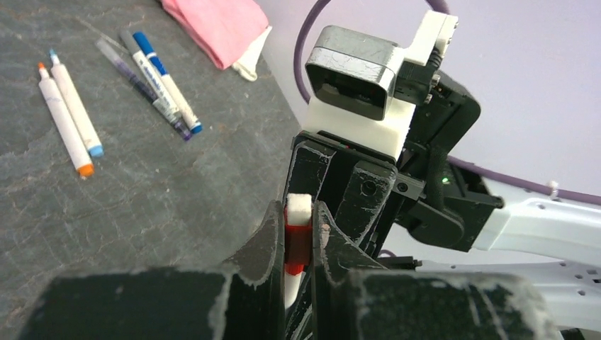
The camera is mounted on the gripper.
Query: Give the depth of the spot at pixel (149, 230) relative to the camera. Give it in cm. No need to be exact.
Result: About 29 cm from the camera.
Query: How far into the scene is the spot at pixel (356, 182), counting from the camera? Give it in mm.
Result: It's roughly 159 mm from the lens.
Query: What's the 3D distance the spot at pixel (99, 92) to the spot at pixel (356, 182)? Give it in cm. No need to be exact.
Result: The distance is about 30 cm.
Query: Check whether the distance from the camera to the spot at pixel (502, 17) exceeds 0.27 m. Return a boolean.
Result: True
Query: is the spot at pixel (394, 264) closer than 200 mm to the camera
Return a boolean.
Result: False
